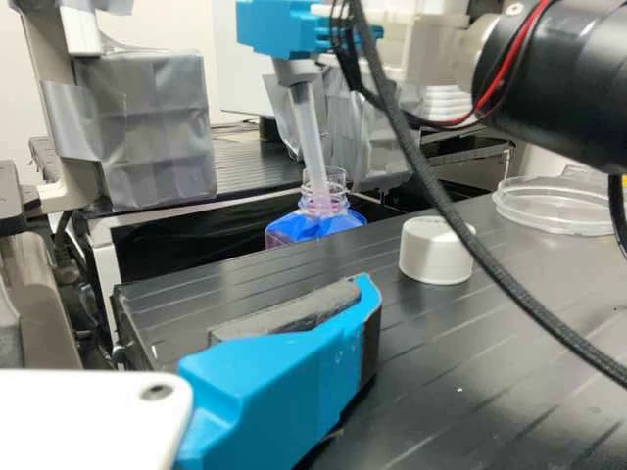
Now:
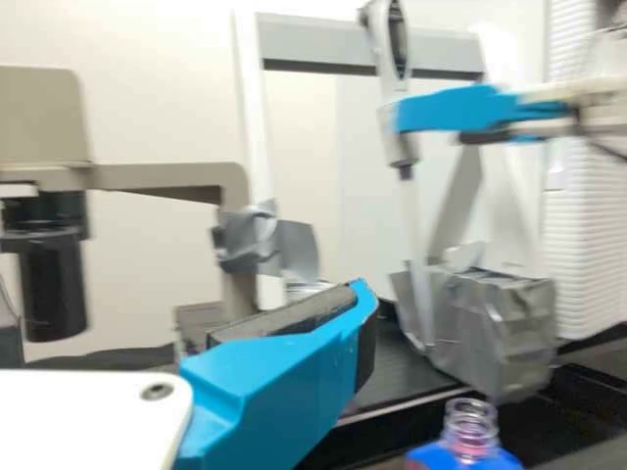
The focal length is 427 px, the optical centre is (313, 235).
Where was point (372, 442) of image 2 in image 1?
[237, 228]
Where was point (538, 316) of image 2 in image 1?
[405, 101]
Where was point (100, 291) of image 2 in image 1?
out of view
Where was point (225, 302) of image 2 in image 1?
[33, 59]
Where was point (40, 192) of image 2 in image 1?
out of view
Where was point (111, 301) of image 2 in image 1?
out of view
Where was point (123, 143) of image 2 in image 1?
out of view
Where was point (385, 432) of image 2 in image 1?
[251, 219]
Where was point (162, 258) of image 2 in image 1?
[11, 91]
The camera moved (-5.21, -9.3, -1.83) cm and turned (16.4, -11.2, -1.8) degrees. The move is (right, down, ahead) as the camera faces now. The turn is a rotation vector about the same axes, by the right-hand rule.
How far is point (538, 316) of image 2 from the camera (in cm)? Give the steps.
In image 1: (405, 101)
Lens distortion: small
Without the rotation = (405, 101) rotated by (-16.4, 11.2, 1.8) degrees = (494, 228)
Shift in y = 228 - 316 = -88 px
Pixels from centre = 228 - 235 = -7 px
Depth = (focal length * move down - pixels from centre * move ahead) / shift = (427 * (-9.3) - (-7) * (-1.83)) / (-88) = (-3971.1 - 12.81) / (-88) = -3983.91 / (-88) = 45.3 cm
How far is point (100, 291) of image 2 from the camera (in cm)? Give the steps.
In image 1: out of view, so can't triangulate
Estimated depth ~ 102.0 cm
